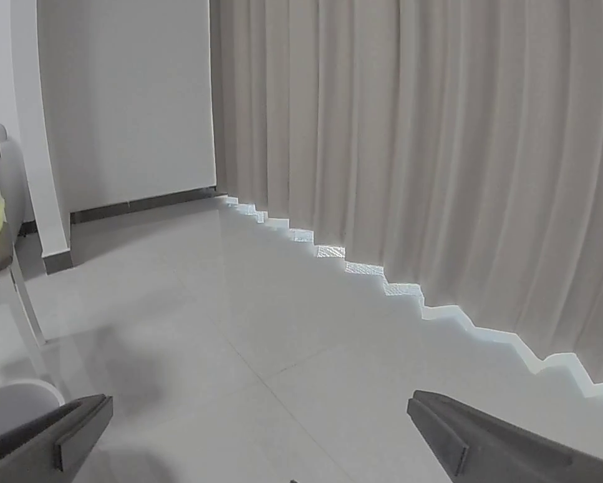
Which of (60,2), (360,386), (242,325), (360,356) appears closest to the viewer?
(360,386)

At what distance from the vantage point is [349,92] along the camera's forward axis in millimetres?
1297

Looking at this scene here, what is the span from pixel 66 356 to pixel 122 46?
190.6 cm

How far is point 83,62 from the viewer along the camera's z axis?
5.142 ft

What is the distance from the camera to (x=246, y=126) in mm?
1909

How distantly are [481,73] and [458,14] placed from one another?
0.213 m

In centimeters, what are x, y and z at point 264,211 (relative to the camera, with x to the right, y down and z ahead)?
(-23.1, -18.8, 199.6)

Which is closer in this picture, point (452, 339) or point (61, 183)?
point (452, 339)

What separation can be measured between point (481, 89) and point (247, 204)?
1.595 meters

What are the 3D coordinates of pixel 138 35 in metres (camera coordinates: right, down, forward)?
(-1.040, -1.370, 1.734)

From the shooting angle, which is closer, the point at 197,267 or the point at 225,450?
the point at 225,450

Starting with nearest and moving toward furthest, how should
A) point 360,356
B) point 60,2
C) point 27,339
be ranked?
point 27,339, point 360,356, point 60,2

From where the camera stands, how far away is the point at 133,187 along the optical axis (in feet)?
6.609

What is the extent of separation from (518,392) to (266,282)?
943mm

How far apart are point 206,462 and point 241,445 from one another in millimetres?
85

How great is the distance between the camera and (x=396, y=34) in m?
1.071

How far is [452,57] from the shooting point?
2.991ft

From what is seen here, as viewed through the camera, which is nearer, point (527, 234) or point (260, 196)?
point (527, 234)

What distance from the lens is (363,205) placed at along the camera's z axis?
133.2 cm

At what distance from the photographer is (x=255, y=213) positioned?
2103 millimetres

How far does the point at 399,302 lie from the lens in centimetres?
118.4

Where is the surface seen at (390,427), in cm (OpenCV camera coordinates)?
(21.4, 42.7, 68.7)

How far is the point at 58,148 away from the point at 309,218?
1605mm
